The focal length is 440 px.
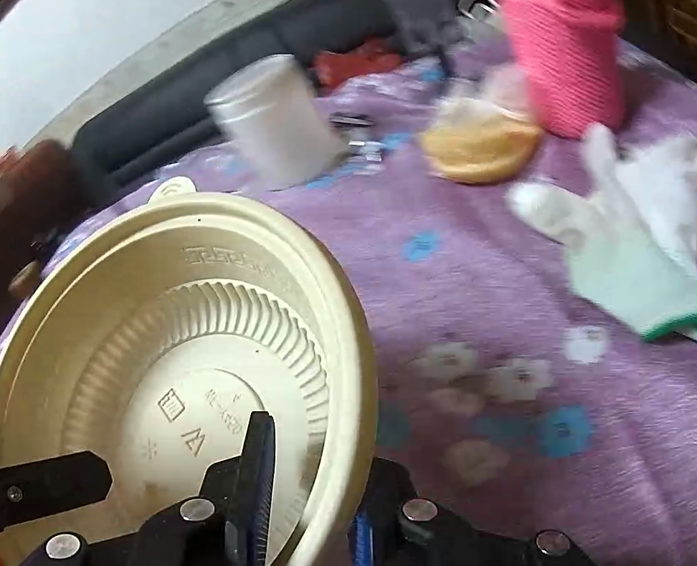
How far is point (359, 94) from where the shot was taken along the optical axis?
47.8 cm

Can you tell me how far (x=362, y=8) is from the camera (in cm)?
115.2

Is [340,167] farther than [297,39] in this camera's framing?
No

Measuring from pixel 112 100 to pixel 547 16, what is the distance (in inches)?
71.13

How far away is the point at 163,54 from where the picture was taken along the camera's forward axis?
142.7cm

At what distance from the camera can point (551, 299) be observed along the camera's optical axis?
7.81 inches

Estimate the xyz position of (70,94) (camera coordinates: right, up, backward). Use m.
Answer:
(-1.158, 0.838, -1.491)

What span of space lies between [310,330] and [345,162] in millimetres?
284

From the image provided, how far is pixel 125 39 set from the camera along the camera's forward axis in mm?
1368

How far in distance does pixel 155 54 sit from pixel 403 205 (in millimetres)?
1587

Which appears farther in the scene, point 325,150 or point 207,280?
point 325,150

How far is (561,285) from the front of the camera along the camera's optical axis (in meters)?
0.200

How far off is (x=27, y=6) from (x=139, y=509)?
6.655ft

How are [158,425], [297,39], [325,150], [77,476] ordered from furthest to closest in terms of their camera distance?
[297,39]
[325,150]
[158,425]
[77,476]

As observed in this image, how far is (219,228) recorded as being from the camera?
0.136m

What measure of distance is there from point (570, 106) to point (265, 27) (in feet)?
4.138

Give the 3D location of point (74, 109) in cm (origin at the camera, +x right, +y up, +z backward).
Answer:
(-115.6, 78.2, -153.2)

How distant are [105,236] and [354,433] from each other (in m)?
0.122

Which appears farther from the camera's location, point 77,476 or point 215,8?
point 215,8

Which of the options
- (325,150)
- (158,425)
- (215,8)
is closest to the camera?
(158,425)

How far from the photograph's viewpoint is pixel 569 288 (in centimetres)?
19.6

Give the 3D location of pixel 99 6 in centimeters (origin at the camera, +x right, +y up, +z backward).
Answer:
(-91.6, 110.3, -125.6)

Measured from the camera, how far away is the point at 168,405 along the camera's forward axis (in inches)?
5.90
